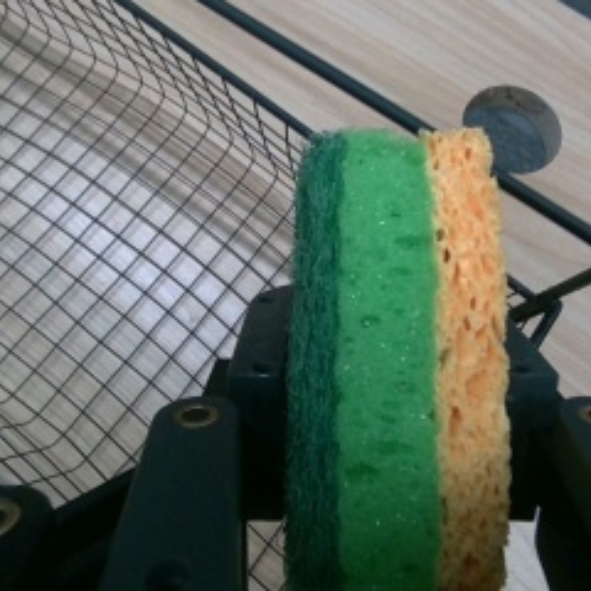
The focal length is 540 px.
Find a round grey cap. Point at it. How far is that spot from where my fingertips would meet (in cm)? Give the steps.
Where the fingertips would meet: at (366, 326), depth ≈ 11.2 cm
Round grey cap: at (513, 124), depth ≈ 27.7 cm
Forward = object depth − fingertip depth = 27.7 − 11.2 = 16.5 cm
Right of the fingertips ≈ 8.9 cm
Down from the fingertips ≈ -9.5 cm
Straight-line distance = √(forward² + right² + down²) = √(16.5² + 8.9² + (-9.5)²) = 21.0 cm
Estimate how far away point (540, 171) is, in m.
0.256
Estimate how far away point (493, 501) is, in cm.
6.5
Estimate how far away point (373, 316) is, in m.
0.065
